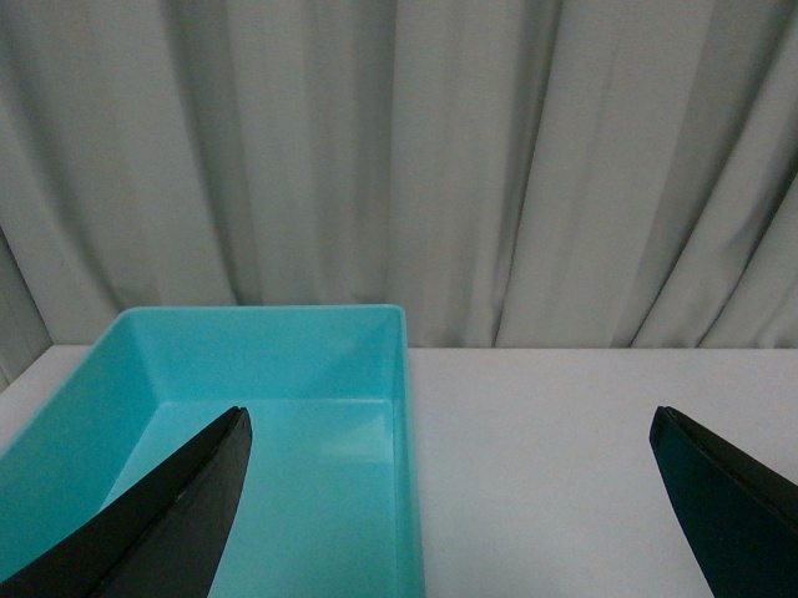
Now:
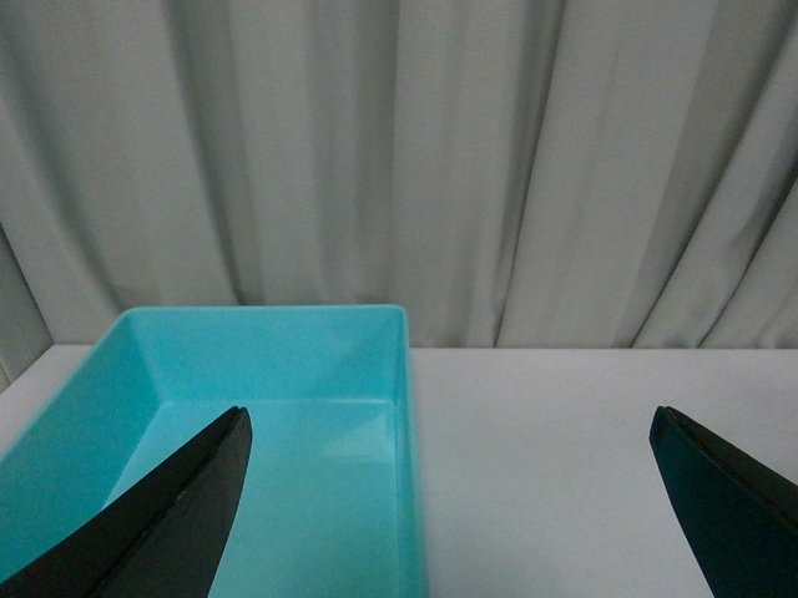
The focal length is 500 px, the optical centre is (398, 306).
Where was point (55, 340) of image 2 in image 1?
[54, 341]
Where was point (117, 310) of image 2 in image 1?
[116, 311]
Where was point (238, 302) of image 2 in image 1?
[237, 302]
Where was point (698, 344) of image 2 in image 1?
[697, 343]
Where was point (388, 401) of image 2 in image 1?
[386, 401]
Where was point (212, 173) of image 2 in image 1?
[210, 173]
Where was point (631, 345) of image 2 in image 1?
[630, 345]
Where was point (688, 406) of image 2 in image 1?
[688, 406]
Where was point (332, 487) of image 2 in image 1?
[330, 487]
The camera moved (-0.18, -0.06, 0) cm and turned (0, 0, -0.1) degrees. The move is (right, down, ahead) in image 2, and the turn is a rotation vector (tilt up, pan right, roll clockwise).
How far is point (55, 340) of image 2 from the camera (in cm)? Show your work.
In image 1: (54, 341)
Lens distortion: small
Without the rotation = (54, 341) rotated by (0, 0, 0.1) degrees = (54, 340)
Parallax in x = 54 − 55 = -1 px, too small to triangulate
Depth ≈ 54.9 cm
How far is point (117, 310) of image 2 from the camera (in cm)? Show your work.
In image 1: (116, 311)
Lens distortion: small
Without the rotation = (116, 311) rotated by (0, 0, 0.1) degrees = (116, 311)
Parallax in x = 116 − 117 = -1 px, too small to triangulate
Depth ≈ 52.3 cm
